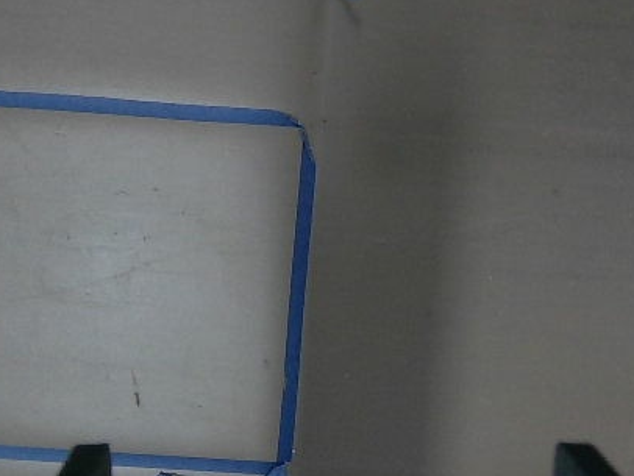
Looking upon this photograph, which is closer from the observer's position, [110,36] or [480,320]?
[110,36]

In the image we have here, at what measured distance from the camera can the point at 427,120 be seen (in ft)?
1.50

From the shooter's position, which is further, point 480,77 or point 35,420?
point 35,420

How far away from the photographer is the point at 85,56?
436 mm

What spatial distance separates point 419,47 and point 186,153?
0.16m

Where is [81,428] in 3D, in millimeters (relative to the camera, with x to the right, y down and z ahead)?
(-160, 130, 495)

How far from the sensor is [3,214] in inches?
18.00

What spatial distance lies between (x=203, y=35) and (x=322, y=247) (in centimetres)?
15.5

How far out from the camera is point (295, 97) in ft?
1.47

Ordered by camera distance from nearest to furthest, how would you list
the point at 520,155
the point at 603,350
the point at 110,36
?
the point at 110,36 < the point at 520,155 < the point at 603,350

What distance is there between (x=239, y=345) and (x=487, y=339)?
166 millimetres

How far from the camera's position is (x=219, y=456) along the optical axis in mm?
504

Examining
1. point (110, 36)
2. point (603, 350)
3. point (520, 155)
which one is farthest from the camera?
point (603, 350)

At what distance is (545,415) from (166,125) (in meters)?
0.32

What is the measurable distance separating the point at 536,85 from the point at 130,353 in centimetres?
31.6

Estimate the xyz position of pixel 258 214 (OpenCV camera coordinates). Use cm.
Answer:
(-3.8, -1.5, 46.5)

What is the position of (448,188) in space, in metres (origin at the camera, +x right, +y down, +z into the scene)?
(0.085, -0.032, 0.468)

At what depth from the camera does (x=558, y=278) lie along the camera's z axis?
48.6 centimetres

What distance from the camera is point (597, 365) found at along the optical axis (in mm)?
502

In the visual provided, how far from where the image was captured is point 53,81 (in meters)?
0.44

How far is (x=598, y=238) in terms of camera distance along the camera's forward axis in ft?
1.58

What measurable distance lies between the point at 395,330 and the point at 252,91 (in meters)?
0.18

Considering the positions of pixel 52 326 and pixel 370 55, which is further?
pixel 52 326
